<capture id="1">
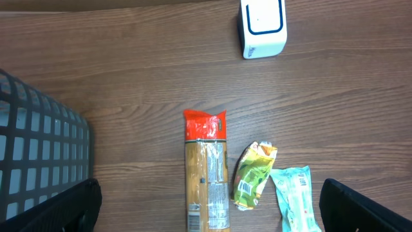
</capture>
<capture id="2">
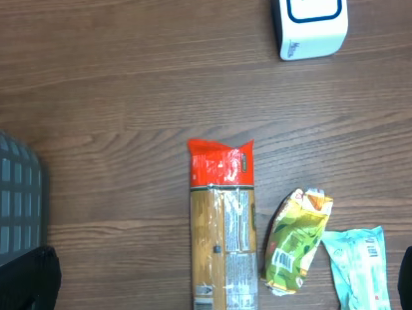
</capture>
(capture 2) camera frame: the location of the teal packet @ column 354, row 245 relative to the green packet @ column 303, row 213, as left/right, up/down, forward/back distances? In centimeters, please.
right: 6.8 cm / down: 4.3 cm / forward: 1.0 cm
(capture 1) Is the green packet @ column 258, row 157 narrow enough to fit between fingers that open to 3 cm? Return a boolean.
false
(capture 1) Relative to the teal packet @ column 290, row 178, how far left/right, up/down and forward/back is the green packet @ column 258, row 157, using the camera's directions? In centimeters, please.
left: 6.8 cm / up: 4.3 cm / back: 1.0 cm
